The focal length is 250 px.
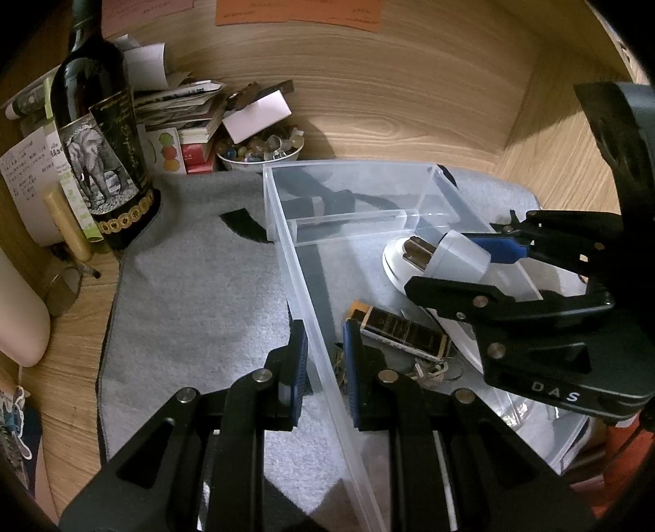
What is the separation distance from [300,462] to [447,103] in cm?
47.6

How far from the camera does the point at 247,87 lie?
216 mm

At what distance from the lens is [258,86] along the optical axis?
22.9cm

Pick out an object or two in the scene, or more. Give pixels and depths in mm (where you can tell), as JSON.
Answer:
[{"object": "clear plastic bin", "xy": [287, 242]}, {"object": "white plug adapter", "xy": [459, 254], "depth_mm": 130}, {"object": "grey cloth", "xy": [193, 311], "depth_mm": 170}, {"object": "dark wine bottle", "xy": [102, 164]}, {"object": "key ring", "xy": [434, 370]}]

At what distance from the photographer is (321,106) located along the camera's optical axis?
0.300 metres

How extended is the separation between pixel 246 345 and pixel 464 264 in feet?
0.488

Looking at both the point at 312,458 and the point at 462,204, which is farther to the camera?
the point at 462,204

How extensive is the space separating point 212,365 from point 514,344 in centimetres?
17.2

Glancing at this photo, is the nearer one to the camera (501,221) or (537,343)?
(537,343)

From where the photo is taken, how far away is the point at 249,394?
0.218 feet

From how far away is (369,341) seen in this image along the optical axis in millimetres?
166

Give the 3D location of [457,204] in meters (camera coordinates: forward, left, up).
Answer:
(0.195, -0.113, 0.052)

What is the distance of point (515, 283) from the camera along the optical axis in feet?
0.484

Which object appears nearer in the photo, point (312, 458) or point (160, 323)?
point (312, 458)

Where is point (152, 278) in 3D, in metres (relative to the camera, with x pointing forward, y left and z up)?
(0.179, 0.153, -0.012)

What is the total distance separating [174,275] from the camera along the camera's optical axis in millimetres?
185

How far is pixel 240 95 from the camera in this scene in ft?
0.679

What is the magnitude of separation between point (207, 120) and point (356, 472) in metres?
0.295
